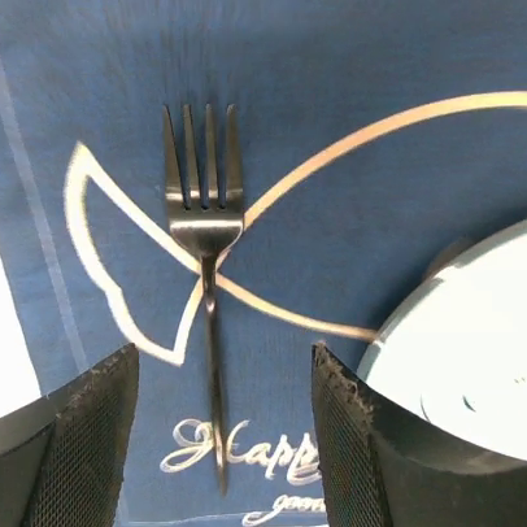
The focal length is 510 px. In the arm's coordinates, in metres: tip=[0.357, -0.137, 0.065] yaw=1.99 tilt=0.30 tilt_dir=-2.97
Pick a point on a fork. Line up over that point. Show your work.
Fork: at (204, 216)
Spot straight below the gripper: (217, 265)
Gap right in the picture: about -0.004 m
Gap up in the picture: about 0.020 m
Picture right, in the arm's axes = (cos(yaw), sin(yaw)) = (cos(1.99), sin(1.99)) = (-0.407, 0.913)
Picture up, in the arm's axes = (-sin(yaw), cos(yaw)) = (-0.913, -0.407)
Move = gap right * picture right + gap up * picture up = -0.004 * (-0.407, 0.913) + 0.020 * (-0.913, -0.407) = (-0.017, -0.012) m
New position = tip + move = (0.357, -0.137) + (-0.017, -0.012) = (0.340, -0.149) m
Length of the move = sqrt((-0.017)^2 + (-0.012)^2) = 0.021 m
Lined up to begin with (within 0.02 m)? 0.021 >= 0.02, so no
